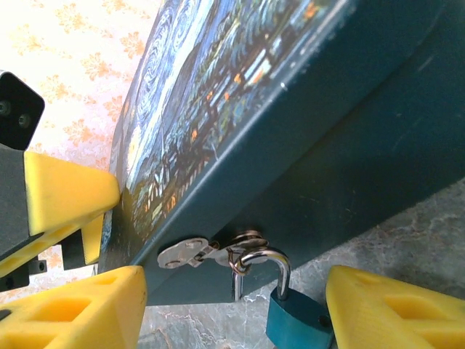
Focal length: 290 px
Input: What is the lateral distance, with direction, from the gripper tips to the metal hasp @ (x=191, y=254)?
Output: Estimate: 14 millimeters left.
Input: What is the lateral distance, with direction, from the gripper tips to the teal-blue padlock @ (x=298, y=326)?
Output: Estimate: 22 millimeters right.
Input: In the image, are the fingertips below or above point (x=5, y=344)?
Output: In the image, the fingertips are above point (x=5, y=344).
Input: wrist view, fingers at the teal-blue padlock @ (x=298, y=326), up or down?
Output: Go down to aim at the teal-blue padlock @ (x=298, y=326).
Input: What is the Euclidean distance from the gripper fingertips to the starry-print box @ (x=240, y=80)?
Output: I estimate 65 millimeters.
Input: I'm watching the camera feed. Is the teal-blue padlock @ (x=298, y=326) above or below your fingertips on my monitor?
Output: In the image, the teal-blue padlock @ (x=298, y=326) is below the fingertips.
